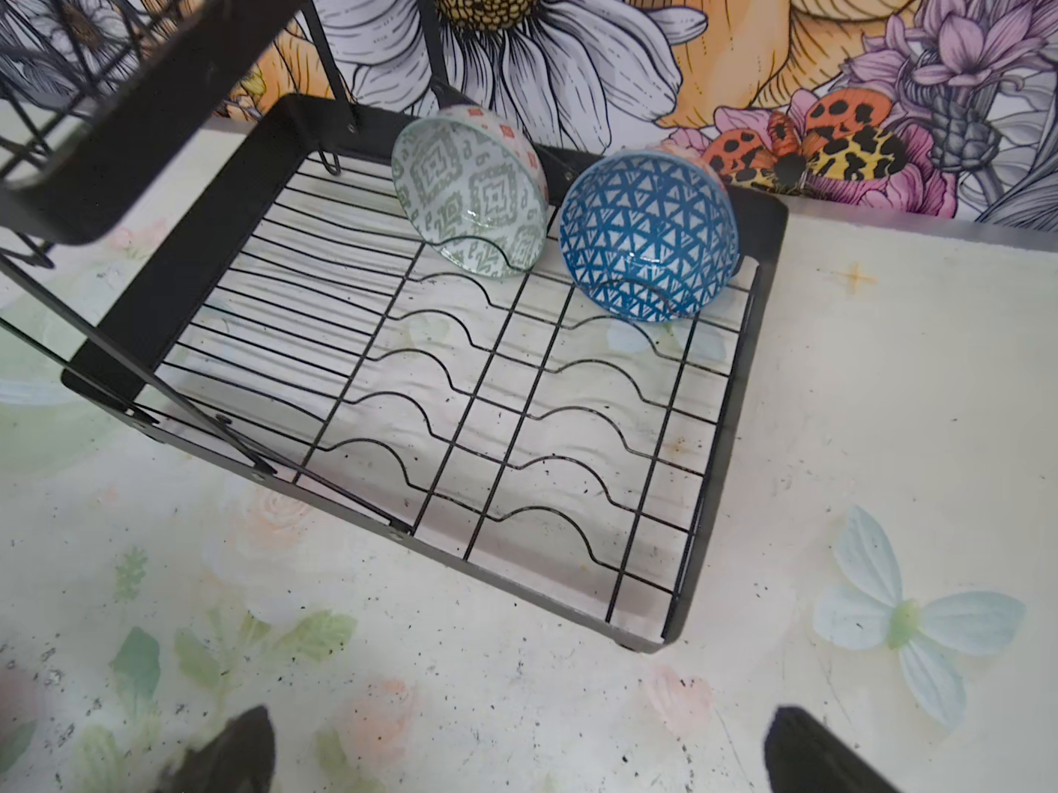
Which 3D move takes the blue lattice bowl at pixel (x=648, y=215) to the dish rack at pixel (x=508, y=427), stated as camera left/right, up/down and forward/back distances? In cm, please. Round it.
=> 9 cm to the left, then 12 cm down, then 3 cm forward
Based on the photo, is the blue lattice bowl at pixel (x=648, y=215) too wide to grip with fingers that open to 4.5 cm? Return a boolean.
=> true
